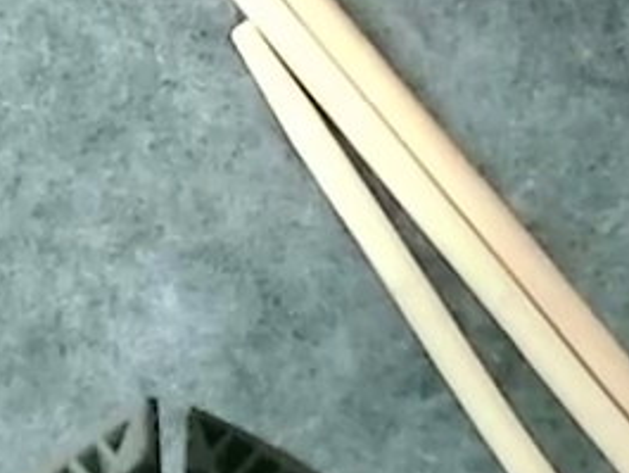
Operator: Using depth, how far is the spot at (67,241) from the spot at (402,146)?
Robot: 0.051 m
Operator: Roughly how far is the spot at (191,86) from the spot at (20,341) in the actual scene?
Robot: 0.045 m
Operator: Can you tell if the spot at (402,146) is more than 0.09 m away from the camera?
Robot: yes
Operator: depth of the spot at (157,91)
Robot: 0.158 m
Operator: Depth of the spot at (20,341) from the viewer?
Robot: 0.157 m
